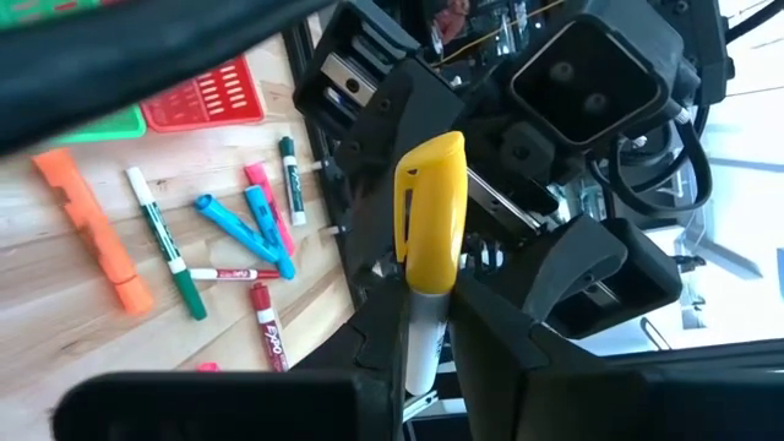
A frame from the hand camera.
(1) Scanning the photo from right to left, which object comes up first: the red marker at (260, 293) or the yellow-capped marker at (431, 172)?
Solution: The yellow-capped marker.
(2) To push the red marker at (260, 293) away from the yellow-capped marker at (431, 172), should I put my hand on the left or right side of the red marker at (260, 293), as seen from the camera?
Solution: Right.
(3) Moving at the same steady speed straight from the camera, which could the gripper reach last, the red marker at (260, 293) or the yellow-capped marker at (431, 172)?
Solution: The red marker.
